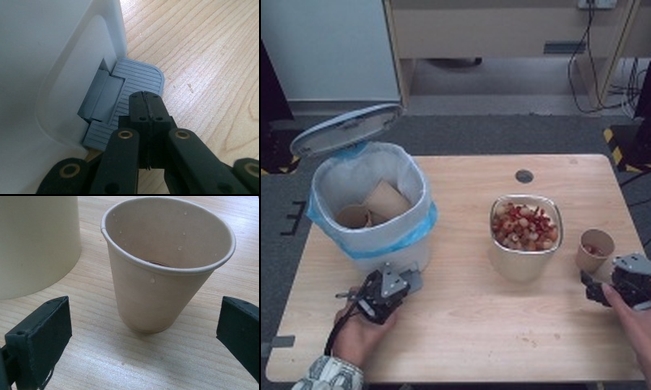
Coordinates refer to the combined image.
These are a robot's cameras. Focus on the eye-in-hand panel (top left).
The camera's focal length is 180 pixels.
Query: Is it more than 81 millimetres from the camera to the grey ribbed pedal at x=138, y=78? True or false?
Result: true
Query: Is it more than 240 millimetres from the camera to point x=179, y=80? True or false?
Result: false
Query: Is it more than 110 millimetres from the camera to point x=49, y=107? True or false?
Result: false
Query: Is it more than 180 millimetres from the camera to point x=217, y=134? True or false?
Result: false
Query: Is it more than 270 millimetres from the camera to point x=256, y=8? True or false?
Result: false
